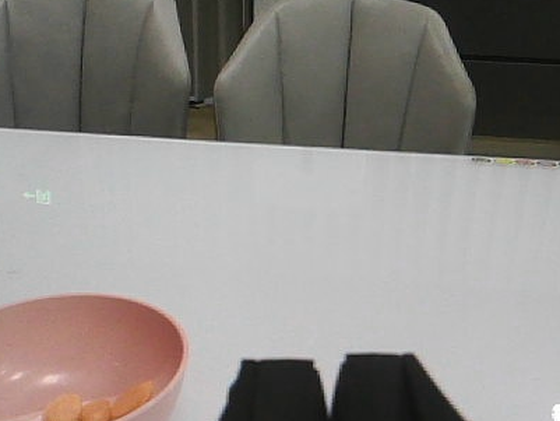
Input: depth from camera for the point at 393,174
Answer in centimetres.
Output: 82.3
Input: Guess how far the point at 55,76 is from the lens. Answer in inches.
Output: 53.6
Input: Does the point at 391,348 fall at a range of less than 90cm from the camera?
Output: Yes.
